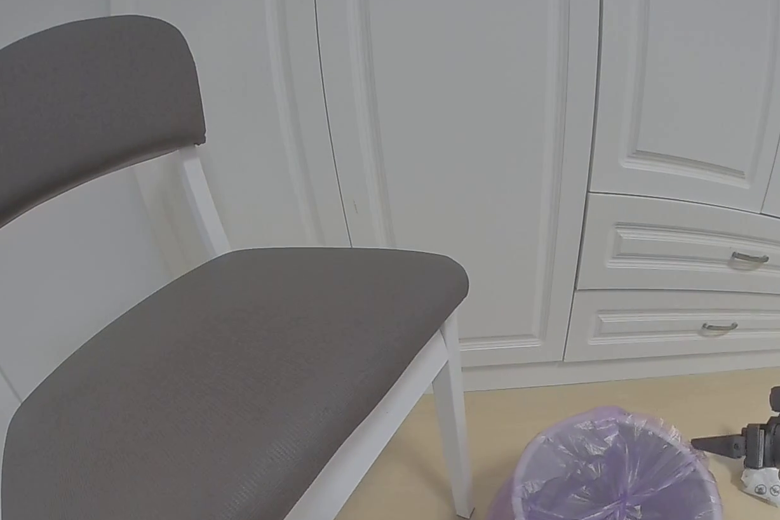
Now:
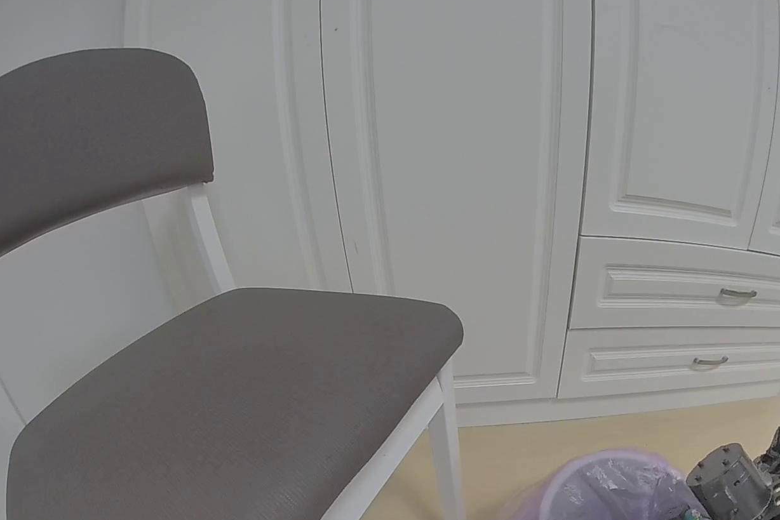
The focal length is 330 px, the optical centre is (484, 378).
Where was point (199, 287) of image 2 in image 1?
[193, 252]
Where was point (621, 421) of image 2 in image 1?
[628, 386]
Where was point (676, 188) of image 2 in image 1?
[688, 146]
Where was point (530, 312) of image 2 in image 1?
[536, 272]
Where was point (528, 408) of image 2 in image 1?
[533, 372]
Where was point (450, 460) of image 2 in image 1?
[455, 421]
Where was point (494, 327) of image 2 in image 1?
[499, 287]
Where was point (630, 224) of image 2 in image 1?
[640, 181]
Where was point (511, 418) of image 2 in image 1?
[516, 381]
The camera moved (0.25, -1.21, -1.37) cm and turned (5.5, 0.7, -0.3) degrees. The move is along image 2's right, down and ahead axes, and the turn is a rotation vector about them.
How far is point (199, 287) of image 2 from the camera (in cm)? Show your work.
In image 1: (193, 252)
Lens distortion: too large to triangulate
Estimated depth ~ 49.8 cm
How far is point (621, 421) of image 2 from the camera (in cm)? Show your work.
In image 1: (628, 386)
Lens distortion: small
With the camera's turn undone = (628, 386) rotated by (-5.5, -0.7, 0.3) degrees = (624, 418)
Shift in x = 624 - 621 = 3 px, too small to triangulate
Estimated depth ~ 79.9 cm
